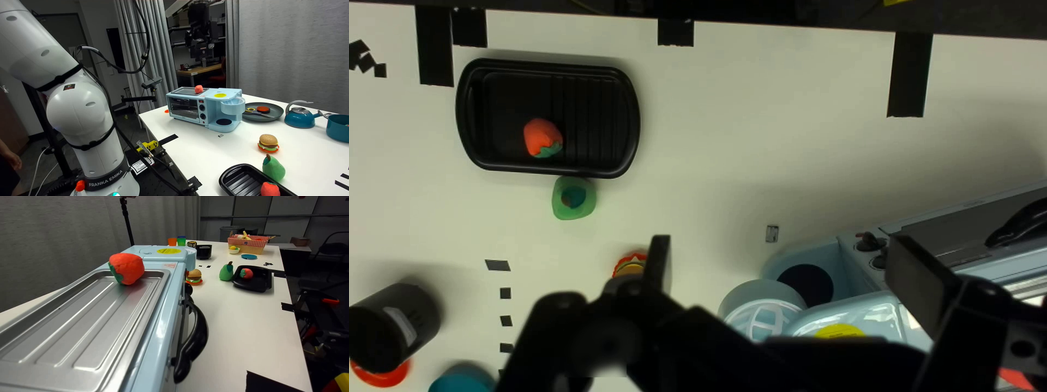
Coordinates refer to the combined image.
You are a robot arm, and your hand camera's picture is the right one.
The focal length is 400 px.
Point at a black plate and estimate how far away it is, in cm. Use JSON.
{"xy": [599, 117], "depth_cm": 56.9}
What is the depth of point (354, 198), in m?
0.628
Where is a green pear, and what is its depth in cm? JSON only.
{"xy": [575, 198], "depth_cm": 53.4}
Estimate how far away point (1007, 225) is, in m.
0.410
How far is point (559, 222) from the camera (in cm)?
62.0
